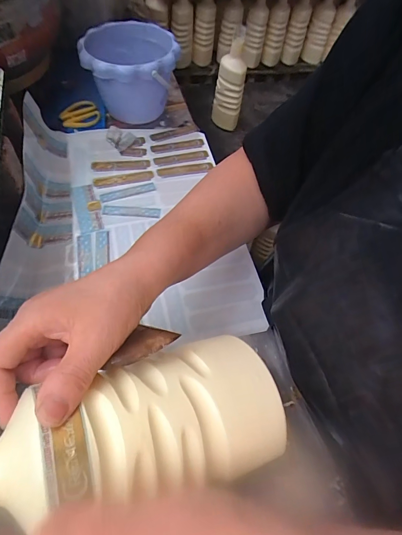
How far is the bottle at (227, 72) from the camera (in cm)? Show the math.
Opposite edges: (240, 25), (222, 129)
Physical size ≈ 30.6 cm
Apparent size = √((240 − 222)² + (129 − 25)²) = 106 px
Focal length ≈ 340 px
Distance from the camera = focal length × physical size ÷ apparent size = 340 × 30.6 ÷ 106 = 98.2 cm
